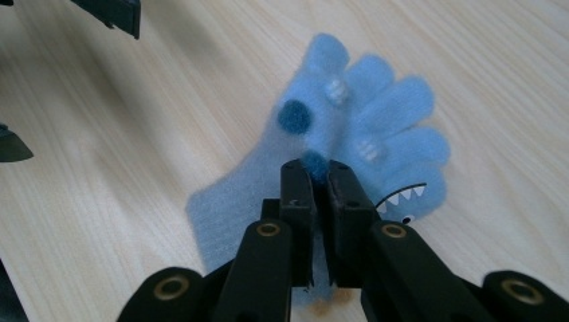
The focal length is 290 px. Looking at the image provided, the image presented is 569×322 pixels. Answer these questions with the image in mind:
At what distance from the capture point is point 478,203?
0.161 metres

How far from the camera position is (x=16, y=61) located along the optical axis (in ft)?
0.672

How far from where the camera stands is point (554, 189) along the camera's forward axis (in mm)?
160

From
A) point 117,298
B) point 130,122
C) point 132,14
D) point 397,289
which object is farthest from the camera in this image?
point 130,122

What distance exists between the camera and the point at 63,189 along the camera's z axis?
179mm

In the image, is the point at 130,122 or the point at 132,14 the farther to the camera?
the point at 130,122

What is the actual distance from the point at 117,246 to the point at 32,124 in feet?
0.343

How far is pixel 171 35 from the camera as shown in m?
0.202

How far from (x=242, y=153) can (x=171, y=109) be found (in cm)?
5.6

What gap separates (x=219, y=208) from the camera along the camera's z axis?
0.167m

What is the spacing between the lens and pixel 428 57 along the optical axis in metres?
0.185

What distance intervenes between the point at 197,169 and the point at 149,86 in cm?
6.8

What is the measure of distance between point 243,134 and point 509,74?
6.63 inches

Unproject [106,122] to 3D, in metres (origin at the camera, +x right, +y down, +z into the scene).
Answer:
(-0.115, -0.025, 0.188)

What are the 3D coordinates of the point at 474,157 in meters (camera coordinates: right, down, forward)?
(0.110, -0.002, 0.168)

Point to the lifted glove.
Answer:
[349, 126]

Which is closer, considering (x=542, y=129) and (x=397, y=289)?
(x=397, y=289)

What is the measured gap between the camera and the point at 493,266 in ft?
0.502
